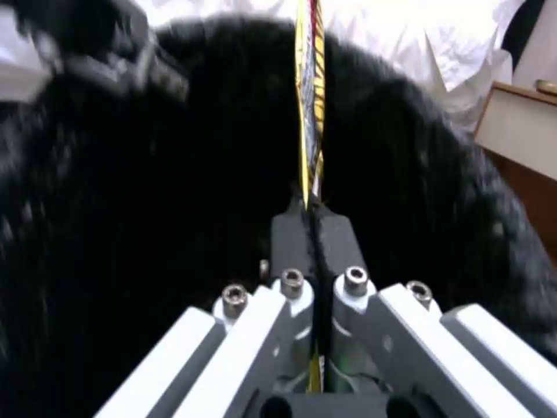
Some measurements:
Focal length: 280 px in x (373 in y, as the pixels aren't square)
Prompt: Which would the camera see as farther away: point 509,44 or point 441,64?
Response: point 509,44

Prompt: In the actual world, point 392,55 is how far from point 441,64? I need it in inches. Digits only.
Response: 7.1

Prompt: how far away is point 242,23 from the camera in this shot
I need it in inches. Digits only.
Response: 8.1

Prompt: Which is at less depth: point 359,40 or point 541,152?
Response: point 359,40

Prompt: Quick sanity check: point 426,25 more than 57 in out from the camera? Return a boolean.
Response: false

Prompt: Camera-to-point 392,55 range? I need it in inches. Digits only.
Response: 30.3

